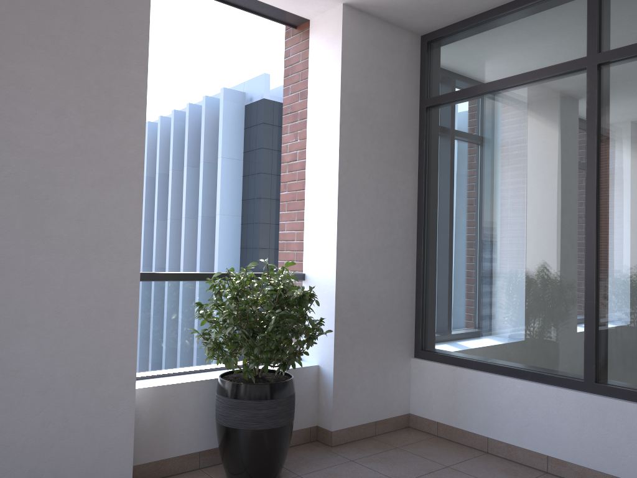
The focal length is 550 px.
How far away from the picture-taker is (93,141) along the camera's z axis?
2627 millimetres

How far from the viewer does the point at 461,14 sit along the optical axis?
3.77m

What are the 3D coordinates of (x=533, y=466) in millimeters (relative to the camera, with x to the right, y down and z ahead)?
(1275, 1349, 3272)

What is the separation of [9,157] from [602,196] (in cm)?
302

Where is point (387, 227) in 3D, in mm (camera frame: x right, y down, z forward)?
(485, -81, 3895)

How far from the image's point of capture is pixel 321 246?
3.71 meters

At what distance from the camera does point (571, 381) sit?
3156 mm

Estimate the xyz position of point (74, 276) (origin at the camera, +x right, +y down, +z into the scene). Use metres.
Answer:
(-1.14, 0.18, 2.57)

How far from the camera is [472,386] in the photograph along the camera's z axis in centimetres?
362

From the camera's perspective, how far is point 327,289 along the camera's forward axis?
12.0 feet

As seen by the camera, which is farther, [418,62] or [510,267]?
[418,62]

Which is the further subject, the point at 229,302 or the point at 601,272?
the point at 601,272

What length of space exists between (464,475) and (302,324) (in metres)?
1.32

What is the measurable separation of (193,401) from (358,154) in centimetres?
188

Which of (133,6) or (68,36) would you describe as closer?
(68,36)

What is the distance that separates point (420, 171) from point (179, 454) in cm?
250

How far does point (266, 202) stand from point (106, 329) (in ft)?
203

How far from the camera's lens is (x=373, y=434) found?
12.4 feet

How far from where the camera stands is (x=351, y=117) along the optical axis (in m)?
3.69

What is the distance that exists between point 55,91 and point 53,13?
0.36 metres

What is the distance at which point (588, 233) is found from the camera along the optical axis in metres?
3.12

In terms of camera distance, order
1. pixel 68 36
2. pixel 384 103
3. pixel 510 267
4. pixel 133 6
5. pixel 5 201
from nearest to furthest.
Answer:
pixel 5 201
pixel 68 36
pixel 133 6
pixel 510 267
pixel 384 103

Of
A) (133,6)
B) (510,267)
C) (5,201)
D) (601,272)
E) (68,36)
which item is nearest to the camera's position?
(5,201)
